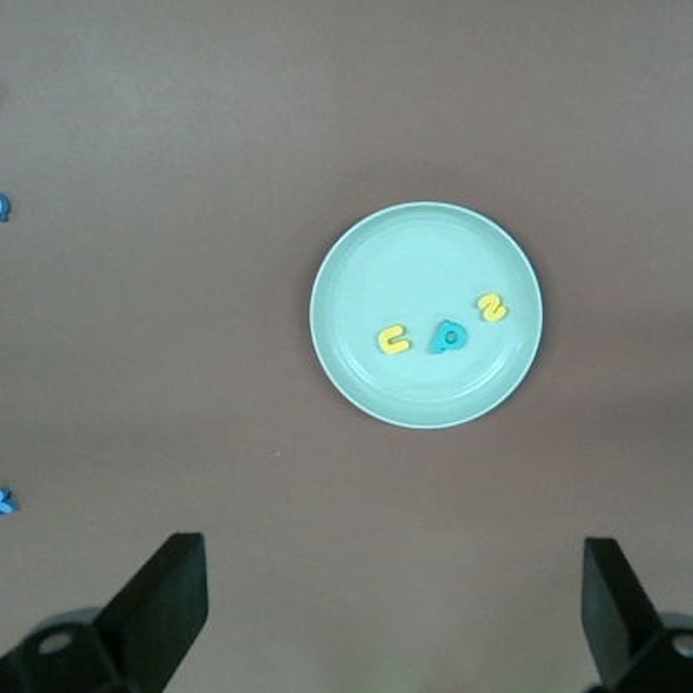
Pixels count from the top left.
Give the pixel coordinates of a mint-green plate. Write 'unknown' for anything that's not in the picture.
425,248

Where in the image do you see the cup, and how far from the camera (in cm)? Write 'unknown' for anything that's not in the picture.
unknown

